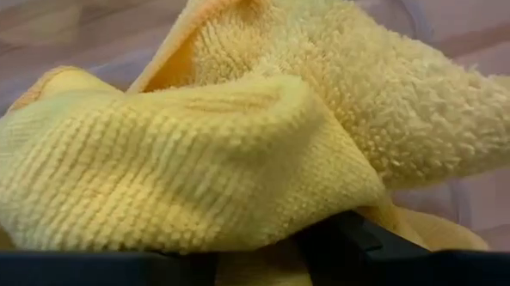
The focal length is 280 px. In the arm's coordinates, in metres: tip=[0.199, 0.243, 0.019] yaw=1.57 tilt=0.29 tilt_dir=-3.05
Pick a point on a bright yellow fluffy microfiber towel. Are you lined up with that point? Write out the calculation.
Bright yellow fluffy microfiber towel: at (228, 136)
Where the gripper would land: (262, 197)
Error right in the image: about -0.010 m
Error up in the image: about 0.025 m
Image right, in the arm's axes = (cos(yaw), sin(yaw)) = (cos(1.57), sin(1.57)) = (0.001, 1.000)
Image up, in the arm's axes = (-sin(yaw), cos(yaw)) = (-1.000, 0.001)
Move = error right * image right + error up * image up = -0.010 * (0.001, 1.000) + 0.025 * (-1.000, 0.001) = (-0.025, -0.010) m
New position = tip + move = (0.199, 0.243) + (-0.025, -0.010) = (0.174, 0.233) m
Length of the move = sqrt((-0.025)^2 + (-0.010)^2) = 0.027 m
Lined up (within 0.02 m)? 0.027 >= 0.02, so no
